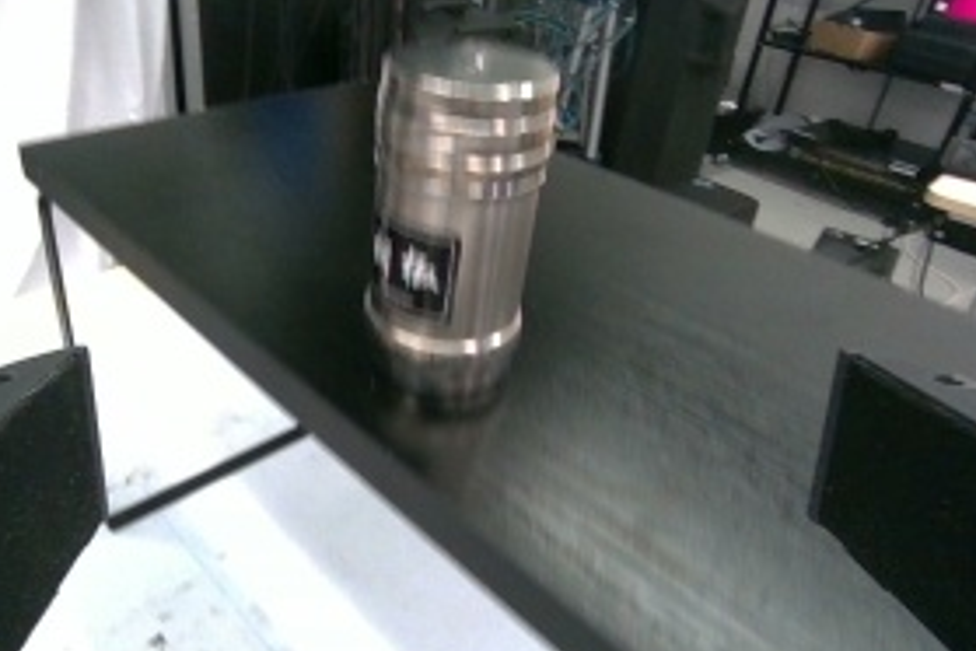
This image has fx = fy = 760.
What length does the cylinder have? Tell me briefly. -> Probably 3.6in.
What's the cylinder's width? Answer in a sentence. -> It's about 1.4in across.
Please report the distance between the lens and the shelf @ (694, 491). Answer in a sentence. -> The camera is 6.9in from the shelf.
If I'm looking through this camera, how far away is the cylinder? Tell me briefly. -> 6.8in.
